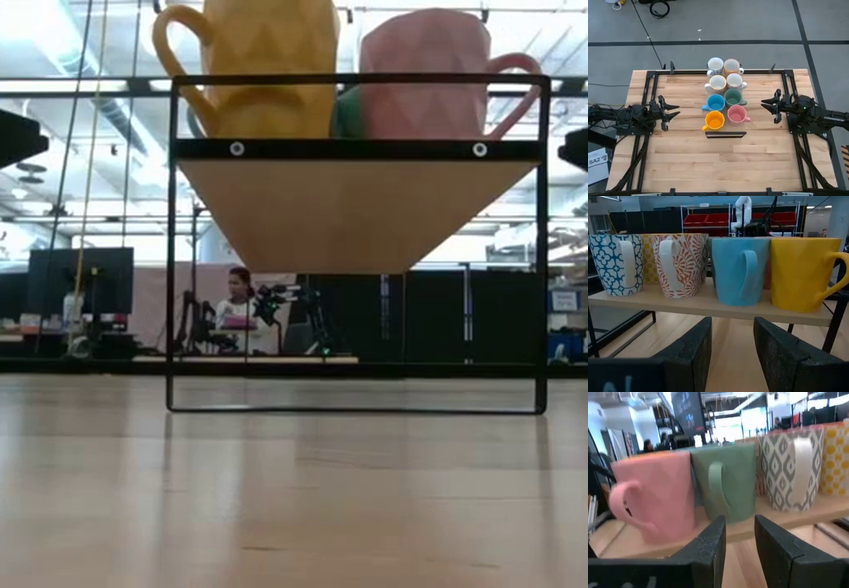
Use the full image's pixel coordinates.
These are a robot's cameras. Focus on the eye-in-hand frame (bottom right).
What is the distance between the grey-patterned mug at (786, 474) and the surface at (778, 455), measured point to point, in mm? 25mm
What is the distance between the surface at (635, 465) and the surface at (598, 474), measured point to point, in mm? 637mm
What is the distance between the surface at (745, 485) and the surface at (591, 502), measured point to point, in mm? 692mm
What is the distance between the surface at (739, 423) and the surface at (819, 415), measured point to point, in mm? 2041mm
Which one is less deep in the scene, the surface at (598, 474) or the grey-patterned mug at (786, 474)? The grey-patterned mug at (786, 474)
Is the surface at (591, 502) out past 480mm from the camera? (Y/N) Y
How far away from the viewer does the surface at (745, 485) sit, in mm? 221mm
